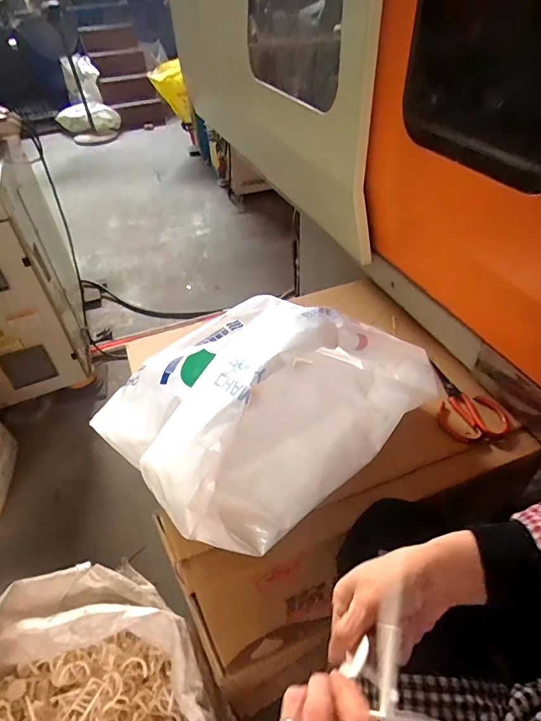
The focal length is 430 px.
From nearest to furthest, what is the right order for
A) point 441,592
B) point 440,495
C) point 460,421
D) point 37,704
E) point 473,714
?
1. point 441,592
2. point 473,714
3. point 440,495
4. point 460,421
5. point 37,704

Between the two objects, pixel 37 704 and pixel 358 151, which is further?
pixel 37 704

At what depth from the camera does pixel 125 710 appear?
0.960m

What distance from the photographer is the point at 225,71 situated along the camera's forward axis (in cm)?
133.9

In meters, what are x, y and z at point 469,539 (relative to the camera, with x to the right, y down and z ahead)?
(0.163, 0.147, 0.354)

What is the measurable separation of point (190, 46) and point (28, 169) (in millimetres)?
652

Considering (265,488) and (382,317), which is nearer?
(265,488)

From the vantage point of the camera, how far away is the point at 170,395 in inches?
22.47

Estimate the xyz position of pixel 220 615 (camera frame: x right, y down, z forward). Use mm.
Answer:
(-73, 370, 625)

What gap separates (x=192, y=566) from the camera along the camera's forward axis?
55.5cm

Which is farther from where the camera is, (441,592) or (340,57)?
(340,57)

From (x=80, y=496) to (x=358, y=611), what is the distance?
1595mm

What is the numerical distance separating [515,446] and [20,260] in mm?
1326

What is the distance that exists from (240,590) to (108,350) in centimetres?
203.9

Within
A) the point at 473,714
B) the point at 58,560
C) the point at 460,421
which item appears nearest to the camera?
the point at 473,714

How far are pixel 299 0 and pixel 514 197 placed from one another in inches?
18.22

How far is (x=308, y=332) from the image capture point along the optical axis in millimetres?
540

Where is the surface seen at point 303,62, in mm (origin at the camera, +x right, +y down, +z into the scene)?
(62, -568, 820)

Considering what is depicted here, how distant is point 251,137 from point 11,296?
928 mm

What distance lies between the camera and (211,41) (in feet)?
4.165

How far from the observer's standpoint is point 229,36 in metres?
1.181

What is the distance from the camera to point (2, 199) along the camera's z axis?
1094 mm

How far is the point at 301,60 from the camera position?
0.820 m
